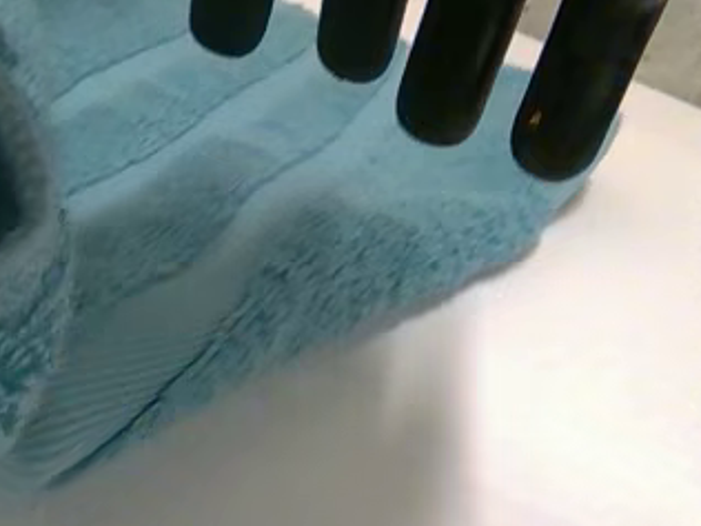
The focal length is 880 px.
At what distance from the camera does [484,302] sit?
26.2 centimetres

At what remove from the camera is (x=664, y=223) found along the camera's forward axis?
0.386 metres

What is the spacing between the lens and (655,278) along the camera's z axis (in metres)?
0.324

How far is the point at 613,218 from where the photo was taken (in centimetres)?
36.8
